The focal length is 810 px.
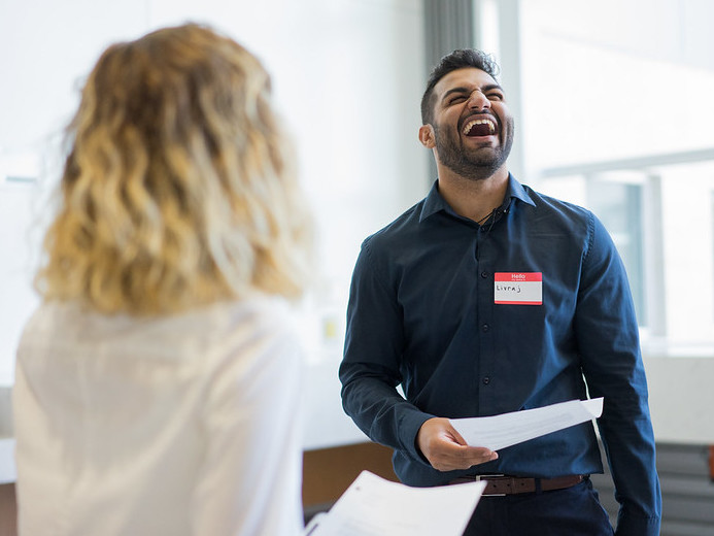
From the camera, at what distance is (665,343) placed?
12.7 ft

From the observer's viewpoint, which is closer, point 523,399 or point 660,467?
point 523,399

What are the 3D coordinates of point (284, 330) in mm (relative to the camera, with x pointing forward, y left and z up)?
(889, 79, -68)

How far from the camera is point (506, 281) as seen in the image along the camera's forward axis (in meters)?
1.79

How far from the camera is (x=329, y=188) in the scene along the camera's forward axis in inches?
178

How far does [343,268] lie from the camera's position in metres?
4.53

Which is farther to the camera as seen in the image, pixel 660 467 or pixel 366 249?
pixel 660 467

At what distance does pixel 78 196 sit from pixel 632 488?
135cm

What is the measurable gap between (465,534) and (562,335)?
0.47 m

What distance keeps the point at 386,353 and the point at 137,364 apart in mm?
1017

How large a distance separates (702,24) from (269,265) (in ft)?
12.3

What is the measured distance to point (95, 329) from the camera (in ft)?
3.02

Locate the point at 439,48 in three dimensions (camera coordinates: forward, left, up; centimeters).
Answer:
(482, -49, 130)

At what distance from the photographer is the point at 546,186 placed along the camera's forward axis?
4542 mm

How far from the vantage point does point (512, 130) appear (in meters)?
1.94

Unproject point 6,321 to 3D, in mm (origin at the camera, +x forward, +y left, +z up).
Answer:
(3264, 1406, -213)

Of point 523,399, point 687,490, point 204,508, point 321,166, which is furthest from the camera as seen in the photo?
point 321,166

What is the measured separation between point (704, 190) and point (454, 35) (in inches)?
65.5

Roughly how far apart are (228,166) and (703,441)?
3051 mm

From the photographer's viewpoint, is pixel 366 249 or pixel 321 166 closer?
pixel 366 249

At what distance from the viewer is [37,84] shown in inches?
134

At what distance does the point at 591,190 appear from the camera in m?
4.43

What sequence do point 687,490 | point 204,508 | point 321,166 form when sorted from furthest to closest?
point 321,166 > point 687,490 > point 204,508
